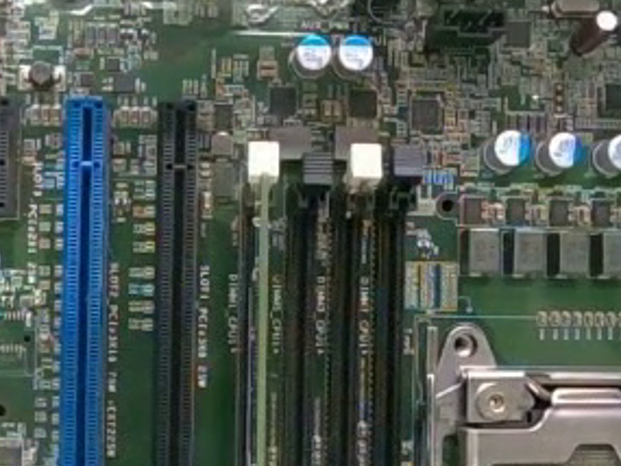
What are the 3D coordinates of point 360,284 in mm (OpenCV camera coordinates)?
(11, 12, 201)

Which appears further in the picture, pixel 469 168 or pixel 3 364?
pixel 469 168

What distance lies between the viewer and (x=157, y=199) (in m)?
0.195

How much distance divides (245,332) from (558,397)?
0.242ft

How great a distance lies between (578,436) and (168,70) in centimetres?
12.6

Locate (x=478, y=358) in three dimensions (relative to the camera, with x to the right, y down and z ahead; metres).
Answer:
(0.039, 0.029, 0.204)

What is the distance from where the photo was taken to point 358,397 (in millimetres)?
198

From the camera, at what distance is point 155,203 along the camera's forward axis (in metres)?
0.195

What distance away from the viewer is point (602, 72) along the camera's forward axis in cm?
21.6

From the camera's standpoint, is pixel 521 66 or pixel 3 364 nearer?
pixel 3 364

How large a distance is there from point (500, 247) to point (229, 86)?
0.239 ft

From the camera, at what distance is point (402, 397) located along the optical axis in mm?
200

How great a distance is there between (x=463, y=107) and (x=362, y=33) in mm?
29

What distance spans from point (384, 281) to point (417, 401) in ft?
0.095

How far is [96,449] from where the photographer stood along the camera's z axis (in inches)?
7.31

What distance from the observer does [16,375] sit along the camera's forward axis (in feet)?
0.619

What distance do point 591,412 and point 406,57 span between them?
93 millimetres

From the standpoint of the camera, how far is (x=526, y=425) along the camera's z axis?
7.86 inches

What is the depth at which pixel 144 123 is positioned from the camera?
19.8 cm

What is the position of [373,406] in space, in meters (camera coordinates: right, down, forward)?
(0.014, 0.040, 0.199)
